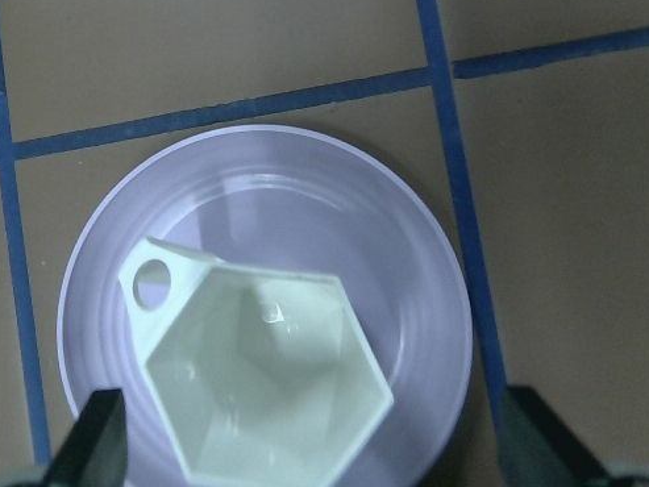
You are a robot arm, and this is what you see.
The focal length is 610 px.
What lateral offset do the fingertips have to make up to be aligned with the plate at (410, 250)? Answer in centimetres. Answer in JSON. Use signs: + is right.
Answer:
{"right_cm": 5.7}
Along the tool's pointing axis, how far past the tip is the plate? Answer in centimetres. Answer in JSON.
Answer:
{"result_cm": 13.8}
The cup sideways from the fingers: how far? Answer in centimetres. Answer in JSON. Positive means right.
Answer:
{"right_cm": -1.8}
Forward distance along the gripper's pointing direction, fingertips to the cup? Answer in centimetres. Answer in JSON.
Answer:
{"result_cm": 13.9}
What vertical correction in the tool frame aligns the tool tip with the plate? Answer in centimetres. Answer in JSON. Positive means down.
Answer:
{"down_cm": -0.5}
